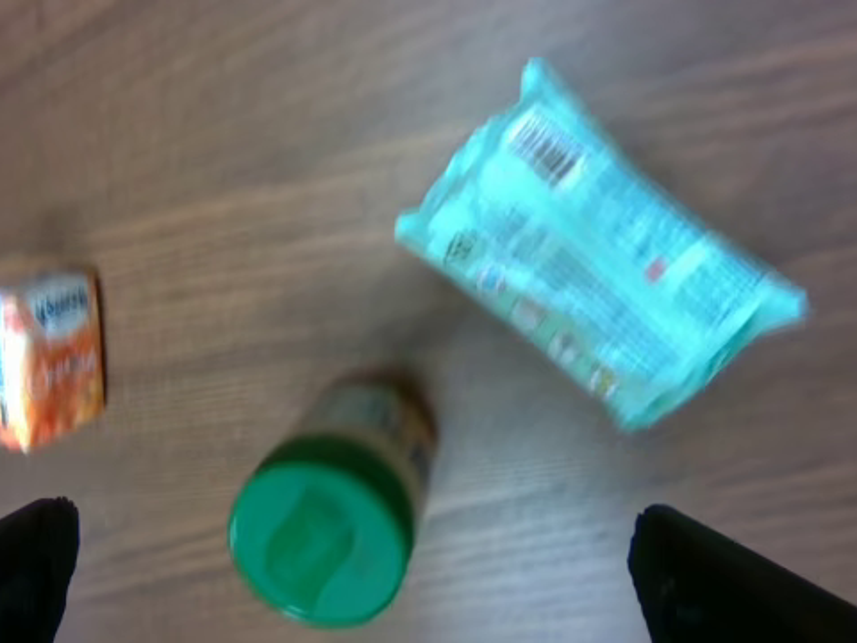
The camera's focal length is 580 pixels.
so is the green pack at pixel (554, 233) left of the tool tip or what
no

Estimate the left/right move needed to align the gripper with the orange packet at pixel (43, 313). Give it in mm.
left: 143 mm

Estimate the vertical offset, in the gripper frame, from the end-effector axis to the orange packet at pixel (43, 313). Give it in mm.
down: 35 mm

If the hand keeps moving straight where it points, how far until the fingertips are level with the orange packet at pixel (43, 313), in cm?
16.6 cm

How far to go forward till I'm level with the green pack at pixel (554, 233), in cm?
13.3 cm

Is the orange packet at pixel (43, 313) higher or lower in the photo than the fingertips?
higher

